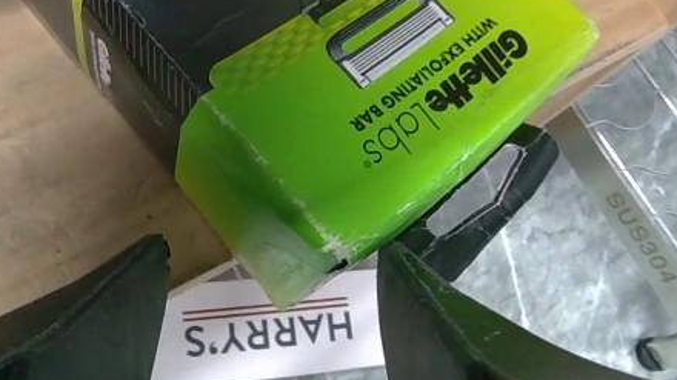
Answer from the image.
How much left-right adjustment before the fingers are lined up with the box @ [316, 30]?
Close to 10 millimetres to the right.
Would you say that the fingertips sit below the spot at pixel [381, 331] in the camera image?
No.
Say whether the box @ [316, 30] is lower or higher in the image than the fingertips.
The box @ [316, 30] is higher in the image.
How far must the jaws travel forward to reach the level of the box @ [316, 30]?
Around 31 millimetres to go.
